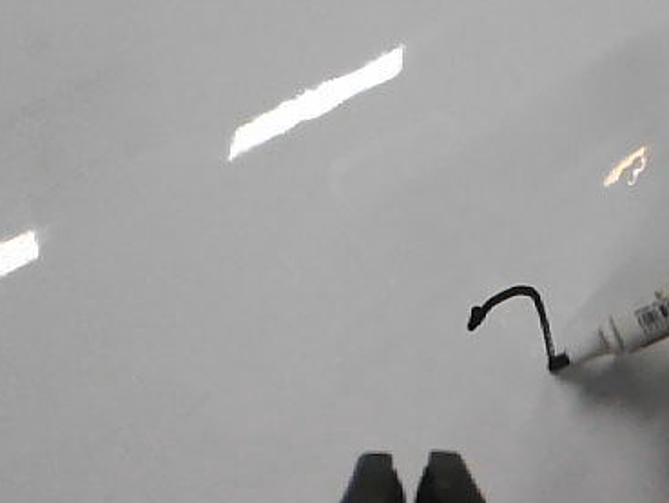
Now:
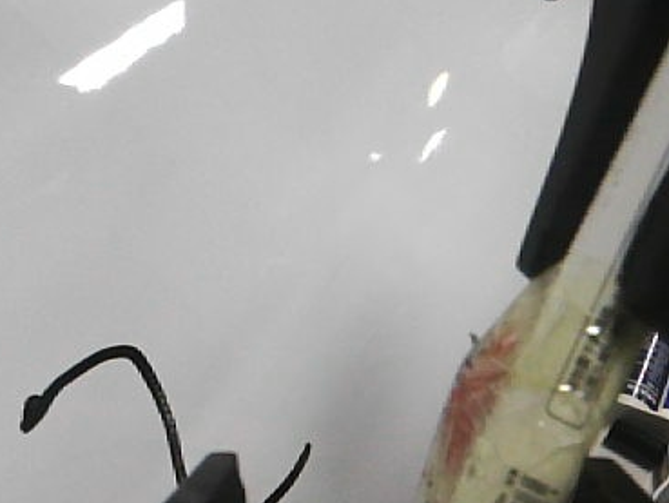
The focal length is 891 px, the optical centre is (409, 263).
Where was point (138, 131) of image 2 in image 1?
[553, 133]
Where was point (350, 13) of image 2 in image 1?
out of view
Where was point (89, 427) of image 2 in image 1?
[504, 339]
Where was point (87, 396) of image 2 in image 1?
[505, 317]
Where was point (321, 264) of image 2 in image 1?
[657, 262]
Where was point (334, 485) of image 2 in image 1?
[649, 439]
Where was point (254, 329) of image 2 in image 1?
[609, 300]
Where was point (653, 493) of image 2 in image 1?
out of view
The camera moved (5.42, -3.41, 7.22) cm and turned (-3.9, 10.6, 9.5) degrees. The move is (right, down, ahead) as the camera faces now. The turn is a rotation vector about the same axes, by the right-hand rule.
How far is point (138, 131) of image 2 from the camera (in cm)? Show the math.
Same point in image 1: (553, 133)
Lens distortion: small
With the camera's turn undone = (553, 133) rotated by (3.9, -10.6, -9.5) degrees = (360, 64)
Disparity in x = 360 − 138 = 222 px
Pixels from centre = 360 − 409 = -49 px
Depth = (focal length × move right − pixels from centre × move ahead) / disparity = (891 × 5.42 − (-49) × 7.22) / 222 = (4829.22 − (-353.78)) / 222 = 5183 / 222 = 23.3 cm
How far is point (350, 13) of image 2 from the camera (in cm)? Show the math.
Same point in image 1: out of view, so can't triangulate
Depth ≈ 31.3 cm
